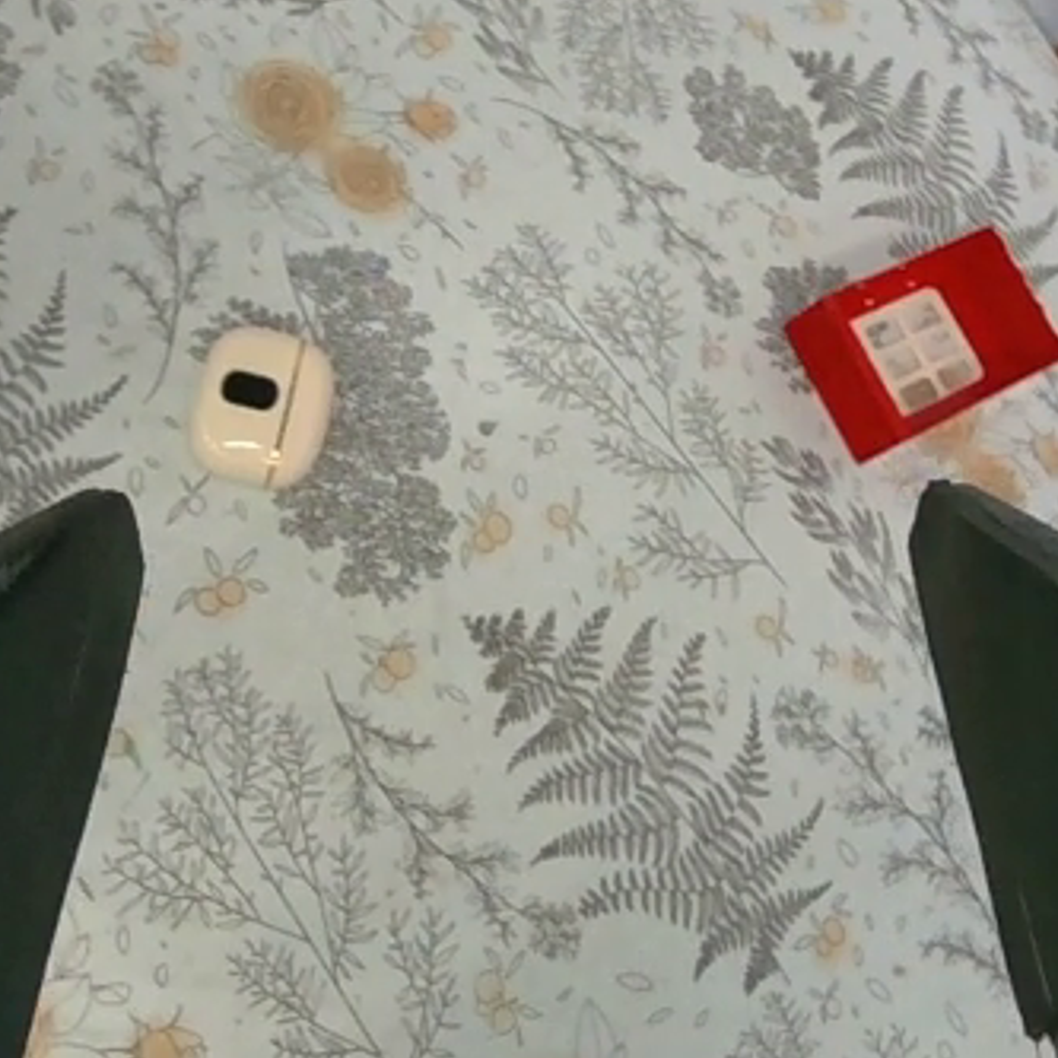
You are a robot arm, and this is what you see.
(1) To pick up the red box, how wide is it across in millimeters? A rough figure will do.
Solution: From the image, the width of the red box is estimated at 65 millimetres.
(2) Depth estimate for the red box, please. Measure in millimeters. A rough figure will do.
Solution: The picture puts the red box at a depth of 576 millimetres.
